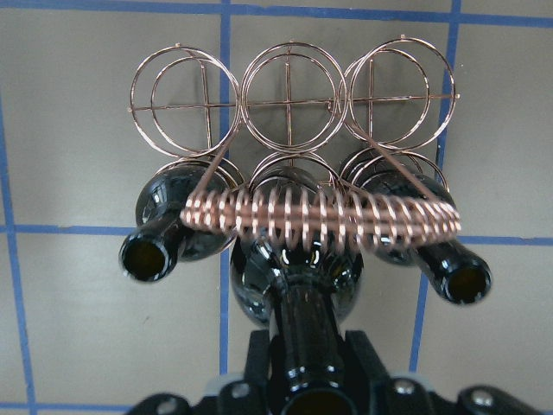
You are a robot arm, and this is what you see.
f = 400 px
Pixel 249,298 and pixel 526,223 differ in depth, and the closer of them is pixel 249,298.
Straight-line distance, pixel 249,298 to pixel 526,223: 40 cm.
Of pixel 462,400 and pixel 6,93, the shallower in depth is pixel 462,400.
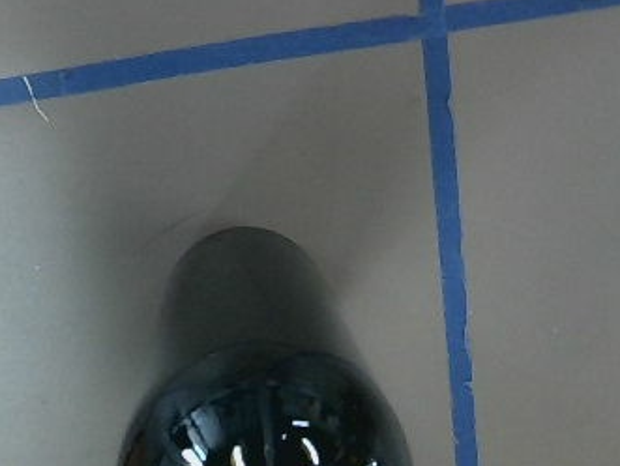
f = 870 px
Straight-line distance, pixel 92,408 to pixel 83,96: 13 cm.
